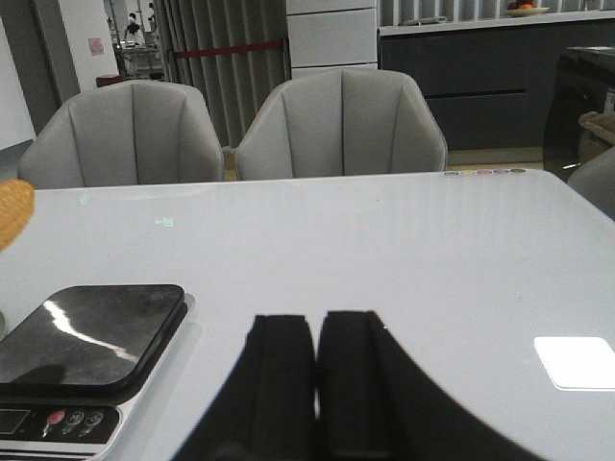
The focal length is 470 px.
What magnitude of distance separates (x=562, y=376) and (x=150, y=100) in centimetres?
109.2

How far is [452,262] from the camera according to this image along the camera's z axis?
551 millimetres

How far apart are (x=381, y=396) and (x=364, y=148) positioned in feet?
3.53

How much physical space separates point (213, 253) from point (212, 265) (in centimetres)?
3.8

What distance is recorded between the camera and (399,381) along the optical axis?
0.09 m

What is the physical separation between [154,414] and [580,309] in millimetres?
389

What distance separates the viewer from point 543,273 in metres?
0.52

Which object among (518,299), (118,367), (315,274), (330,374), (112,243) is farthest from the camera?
(112,243)

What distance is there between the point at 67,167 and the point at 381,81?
787 millimetres

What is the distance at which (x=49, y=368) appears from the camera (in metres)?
0.37

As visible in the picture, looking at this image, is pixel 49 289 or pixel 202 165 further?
pixel 202 165

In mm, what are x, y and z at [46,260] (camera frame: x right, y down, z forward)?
(-349, 56, 645)

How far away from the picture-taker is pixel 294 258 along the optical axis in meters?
0.59

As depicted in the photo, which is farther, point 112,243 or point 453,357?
point 112,243

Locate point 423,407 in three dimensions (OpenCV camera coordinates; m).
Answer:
(0.020, 0.031, 0.078)

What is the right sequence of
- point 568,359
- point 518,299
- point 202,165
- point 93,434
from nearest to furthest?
1. point 93,434
2. point 568,359
3. point 518,299
4. point 202,165

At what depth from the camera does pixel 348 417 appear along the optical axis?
0.273ft

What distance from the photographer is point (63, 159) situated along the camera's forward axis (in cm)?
115.7

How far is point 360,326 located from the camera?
0.11 m

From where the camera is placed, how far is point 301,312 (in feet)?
1.55

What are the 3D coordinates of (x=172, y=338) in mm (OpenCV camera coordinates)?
(-117, 105, 421)

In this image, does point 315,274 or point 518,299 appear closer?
point 518,299

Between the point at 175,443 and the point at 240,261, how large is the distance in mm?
281
